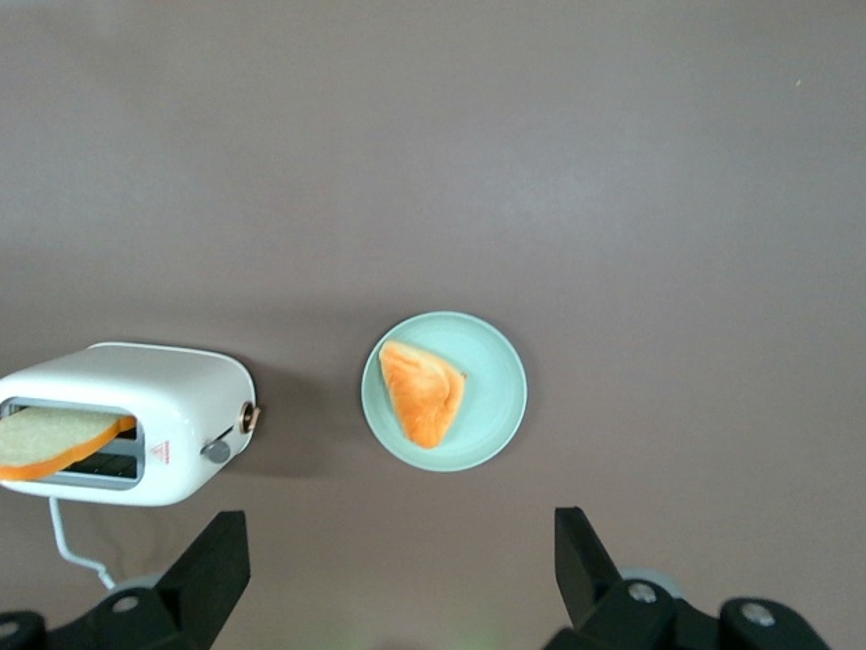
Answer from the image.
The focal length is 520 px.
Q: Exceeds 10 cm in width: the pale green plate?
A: Yes.
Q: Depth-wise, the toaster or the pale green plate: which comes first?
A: Going with the toaster.
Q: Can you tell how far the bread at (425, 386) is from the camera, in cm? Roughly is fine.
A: Roughly 61 cm.
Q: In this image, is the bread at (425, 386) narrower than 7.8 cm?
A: No.
